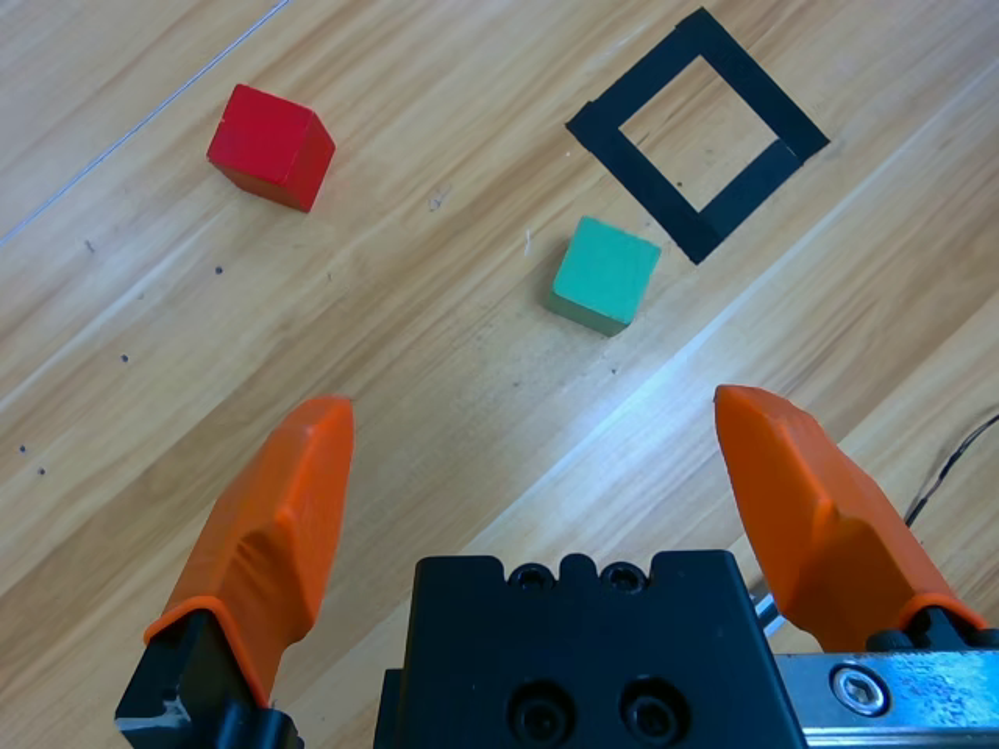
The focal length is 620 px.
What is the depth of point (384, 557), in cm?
31.2
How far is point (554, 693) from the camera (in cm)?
6.6
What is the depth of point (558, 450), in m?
0.317
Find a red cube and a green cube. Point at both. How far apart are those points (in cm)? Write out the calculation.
Red cube: pixel (272, 147), depth ≈ 28.4 cm
Green cube: pixel (604, 273), depth ≈ 28.2 cm
Difference across the image ≈ 16.5 cm
Depth difference = 28.4 − 28.2 = 0.2 cm
Total distance = √(difference across the image² + depth difference²) = √(16.5² + 0.2²) = 16.5 cm
